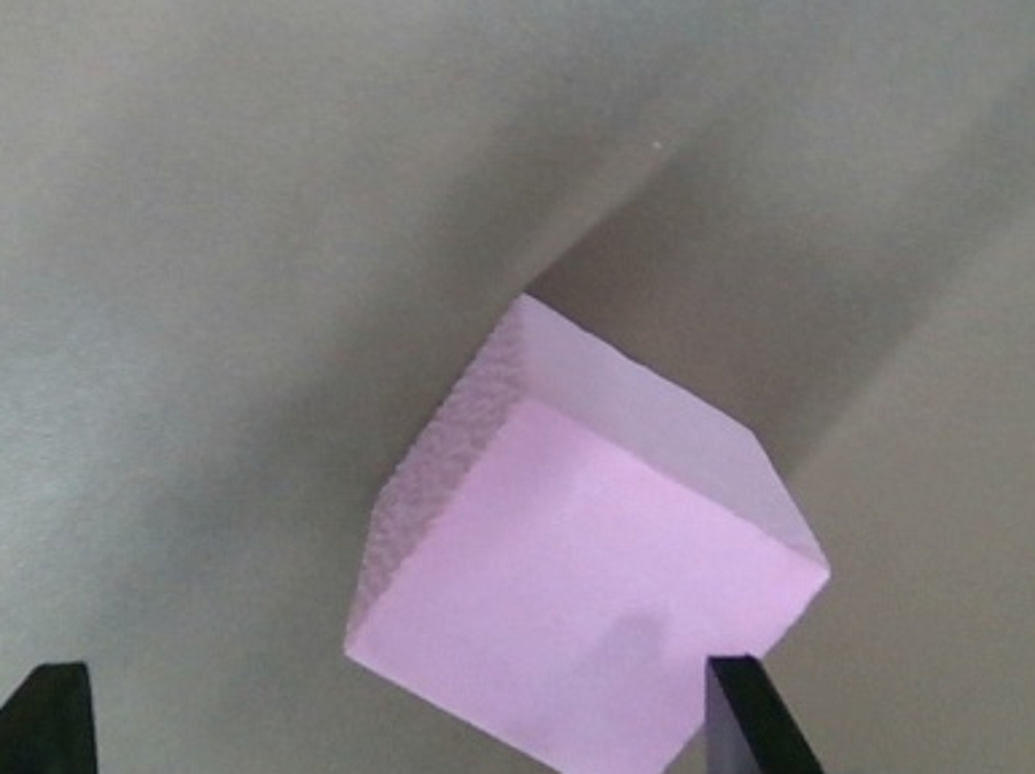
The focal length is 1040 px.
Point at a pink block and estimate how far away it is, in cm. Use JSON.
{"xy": [582, 533], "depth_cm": 17.4}
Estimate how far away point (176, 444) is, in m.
0.236
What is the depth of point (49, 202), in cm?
21.9
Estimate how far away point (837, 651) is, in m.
0.248
